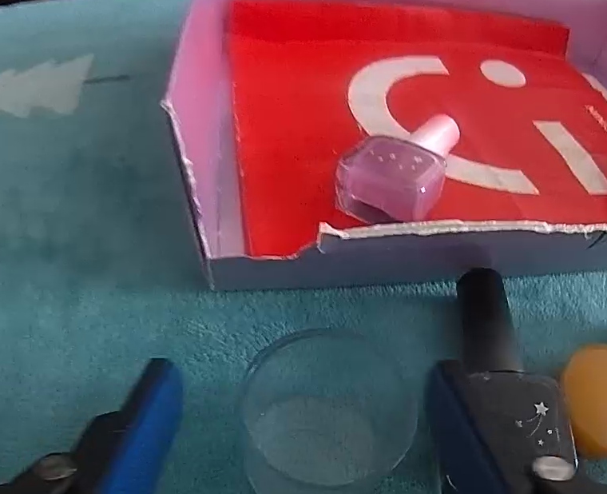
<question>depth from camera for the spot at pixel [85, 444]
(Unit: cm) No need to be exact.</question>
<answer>The depth is 8 centimetres.</answer>
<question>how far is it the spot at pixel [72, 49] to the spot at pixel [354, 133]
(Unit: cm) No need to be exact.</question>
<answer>About 20 centimetres, straight-line.</answer>
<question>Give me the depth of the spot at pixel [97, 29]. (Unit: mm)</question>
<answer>Approximately 312 millimetres.</answer>
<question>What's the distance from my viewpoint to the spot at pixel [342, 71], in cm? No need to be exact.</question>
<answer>27 centimetres or so.</answer>
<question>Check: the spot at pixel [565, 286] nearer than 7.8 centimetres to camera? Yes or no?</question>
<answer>No.</answer>
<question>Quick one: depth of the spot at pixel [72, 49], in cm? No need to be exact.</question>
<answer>The spot at pixel [72, 49] sits about 29 centimetres away.</answer>
